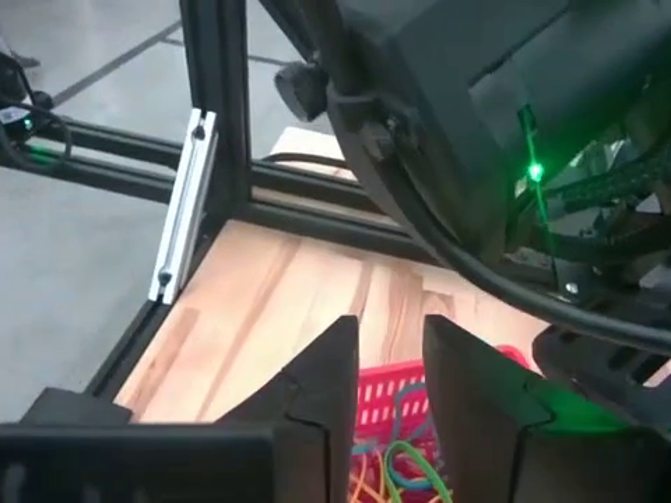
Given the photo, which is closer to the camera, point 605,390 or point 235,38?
point 605,390

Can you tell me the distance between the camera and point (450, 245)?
10.1 cm

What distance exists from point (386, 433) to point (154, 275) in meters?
0.21

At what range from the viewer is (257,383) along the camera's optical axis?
1.018 feet

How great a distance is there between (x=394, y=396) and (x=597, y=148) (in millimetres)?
208

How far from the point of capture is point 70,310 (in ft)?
4.31

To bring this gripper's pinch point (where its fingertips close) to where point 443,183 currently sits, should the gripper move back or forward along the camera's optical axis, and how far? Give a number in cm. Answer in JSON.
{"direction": "back", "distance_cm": 1.7}

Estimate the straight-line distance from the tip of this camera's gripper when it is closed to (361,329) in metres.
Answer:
0.25

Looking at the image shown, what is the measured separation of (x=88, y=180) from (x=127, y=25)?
112.77 inches

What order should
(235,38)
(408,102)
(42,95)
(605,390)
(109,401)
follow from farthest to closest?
(42,95), (235,38), (109,401), (605,390), (408,102)

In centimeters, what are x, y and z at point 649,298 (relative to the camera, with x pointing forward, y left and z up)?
(14.1, -10.0, -1.5)

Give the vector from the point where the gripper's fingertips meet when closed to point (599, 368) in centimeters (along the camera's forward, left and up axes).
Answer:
(2.4, -6.5, -1.6)

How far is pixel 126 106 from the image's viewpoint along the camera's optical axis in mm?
2172

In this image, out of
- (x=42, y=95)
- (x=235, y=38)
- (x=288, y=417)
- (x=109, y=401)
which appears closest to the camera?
(x=288, y=417)

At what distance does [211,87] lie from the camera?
13.19 inches

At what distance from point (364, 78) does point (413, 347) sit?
279 mm

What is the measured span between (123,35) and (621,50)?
314.0 cm

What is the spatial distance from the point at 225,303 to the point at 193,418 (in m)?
0.09

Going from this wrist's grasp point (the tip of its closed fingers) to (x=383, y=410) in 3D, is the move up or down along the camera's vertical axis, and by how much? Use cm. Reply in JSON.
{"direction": "down", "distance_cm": 7.9}

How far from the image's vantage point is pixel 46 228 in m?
1.55

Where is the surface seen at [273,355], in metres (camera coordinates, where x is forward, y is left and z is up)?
(0.326, 0.044, -0.075)

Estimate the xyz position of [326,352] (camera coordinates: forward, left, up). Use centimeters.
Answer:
(8.3, 0.2, -1.8)

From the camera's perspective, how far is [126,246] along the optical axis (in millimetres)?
1513

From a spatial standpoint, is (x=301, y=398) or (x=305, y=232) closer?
(x=301, y=398)

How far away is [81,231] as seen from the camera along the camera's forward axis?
1548 mm

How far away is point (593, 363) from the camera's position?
0.14 m

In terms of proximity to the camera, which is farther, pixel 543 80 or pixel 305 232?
pixel 305 232
